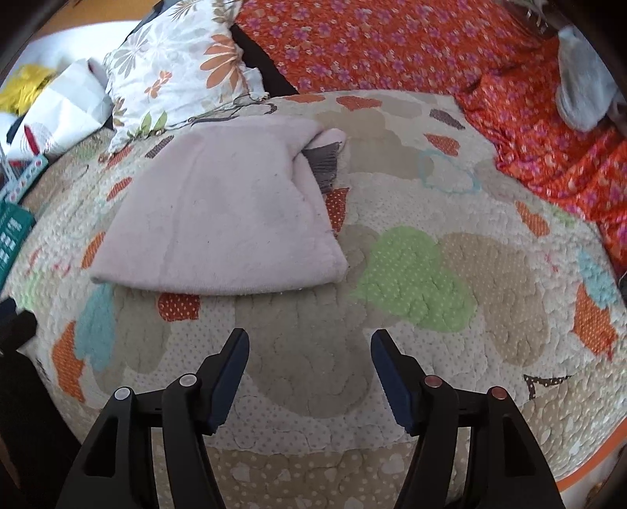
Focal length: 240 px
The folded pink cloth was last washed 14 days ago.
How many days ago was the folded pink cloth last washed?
14 days ago
Give an estimate of the distance between the pale pink garment @ (223,219) and the heart-patterned quilt @ (451,281). Give it in mm. Answer in a sentence.
The vector from the pale pink garment @ (223,219) to the heart-patterned quilt @ (451,281) has a length of 175 mm.
Is the surface at (149,170) set back farther from the camera than the pale pink garment @ (223,219)? Reply YES or NO.
YES
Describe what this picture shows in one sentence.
Open black gripper jaws face a folded pale pink cloth on a patterned quilt, with a floral pillow, a red floral fabric and some other items behind it.
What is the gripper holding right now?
The gripper isn't holding anything; its jaws are open and empty.
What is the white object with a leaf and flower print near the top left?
A pillow or cushion
